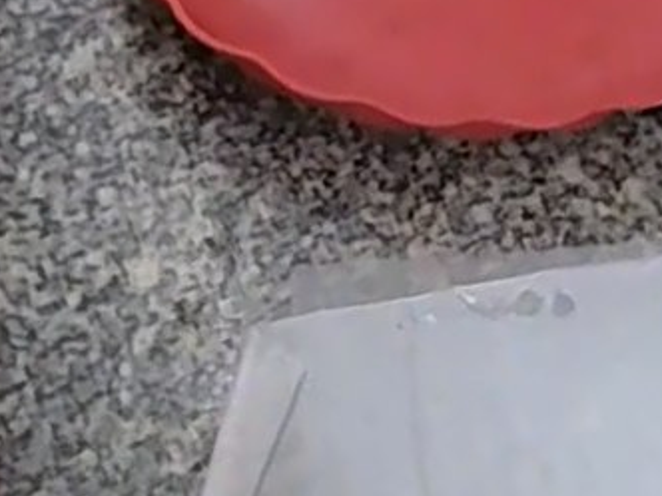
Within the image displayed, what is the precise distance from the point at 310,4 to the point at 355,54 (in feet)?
0.09

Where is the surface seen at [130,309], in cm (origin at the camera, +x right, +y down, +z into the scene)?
(-5.7, 1.8, 33.0)

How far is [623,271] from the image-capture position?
32.2cm

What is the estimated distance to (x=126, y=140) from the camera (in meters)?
0.35

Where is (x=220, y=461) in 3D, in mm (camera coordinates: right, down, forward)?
(-30, 57, 308)

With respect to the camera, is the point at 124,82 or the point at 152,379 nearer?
the point at 152,379

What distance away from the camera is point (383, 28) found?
365 mm

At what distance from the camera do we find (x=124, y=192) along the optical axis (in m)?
0.35

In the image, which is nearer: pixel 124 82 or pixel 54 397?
pixel 54 397

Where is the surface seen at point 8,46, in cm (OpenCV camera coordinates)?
(-10.3, -6.4, 36.9)

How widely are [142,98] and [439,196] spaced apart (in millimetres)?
98

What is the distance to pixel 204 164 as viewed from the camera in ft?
1.15

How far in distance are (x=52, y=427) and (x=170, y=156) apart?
89 millimetres

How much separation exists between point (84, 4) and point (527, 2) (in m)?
0.14

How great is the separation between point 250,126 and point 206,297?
0.06 meters

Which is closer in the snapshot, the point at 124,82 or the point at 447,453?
the point at 447,453

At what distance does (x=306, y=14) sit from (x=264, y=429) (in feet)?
0.45

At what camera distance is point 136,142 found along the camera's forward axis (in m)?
0.35

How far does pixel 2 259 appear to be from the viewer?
337 millimetres

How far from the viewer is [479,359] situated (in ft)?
1.04

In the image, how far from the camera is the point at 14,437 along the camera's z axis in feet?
1.04
